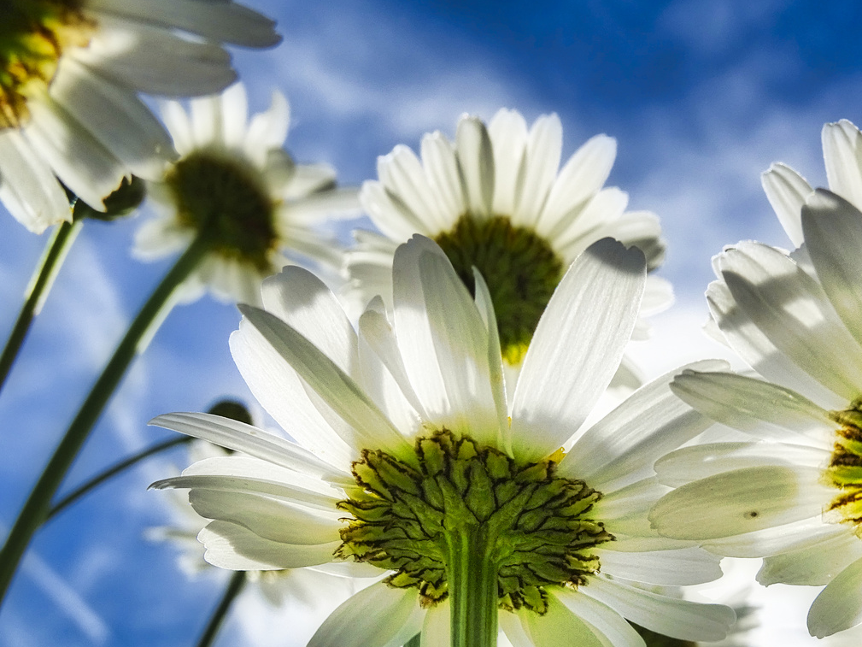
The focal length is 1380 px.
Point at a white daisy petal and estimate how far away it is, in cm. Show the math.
Pixel: (576, 347)
Edges: (527, 455), (623, 246)
Span in pixels = √((623 - 527)² + (455 - 246)²) = 230 px
Physical span ≈ 1.6 cm
Distance from the camera = focal length × physical span / span in pixels = 1380 × 1.6 / 230 = 9.6 cm
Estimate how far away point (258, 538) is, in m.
0.10
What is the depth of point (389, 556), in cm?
10.1
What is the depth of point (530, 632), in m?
0.10
